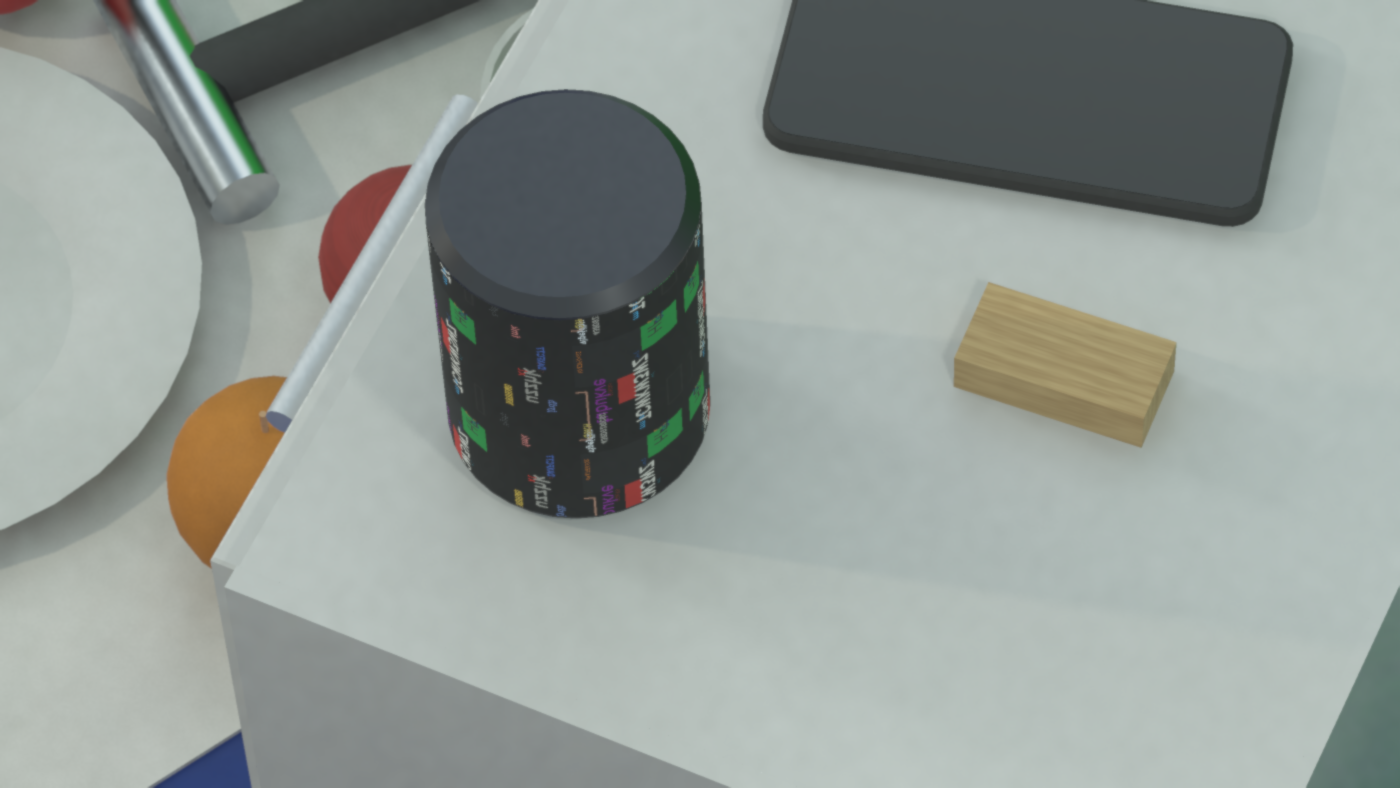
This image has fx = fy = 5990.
farther from camera (the can at [570, 301] vs the point at [4, 209]) ... The point at [4, 209].
the point at [939, 68] depth value ... 5.7 feet.
distance the block at [1064, 364] to the can at [570, 301] ... 0.6 feet.
less depth (the point at [254, 372] vs the block at [1064, 364]) ... The block at [1064, 364].
lens-to-point at [1143, 194] distance ... 5.6 feet.
